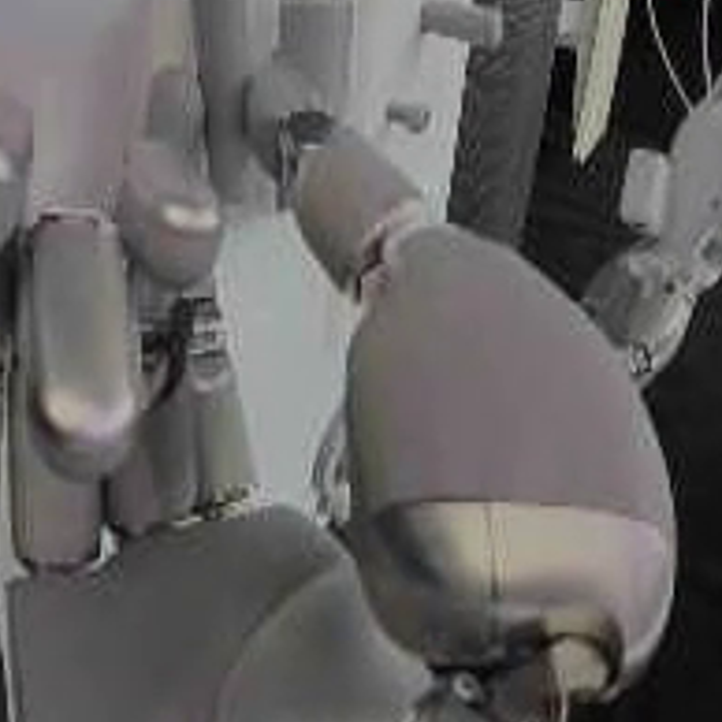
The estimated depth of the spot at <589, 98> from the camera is 1206 millimeters.
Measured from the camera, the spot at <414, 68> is 256 millimeters away.
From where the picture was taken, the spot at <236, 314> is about 200 millimeters away.
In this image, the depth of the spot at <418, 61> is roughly 260 millimeters.
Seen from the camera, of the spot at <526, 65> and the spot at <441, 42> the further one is the spot at <526, 65>.
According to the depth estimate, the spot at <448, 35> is 233 millimeters from the camera.
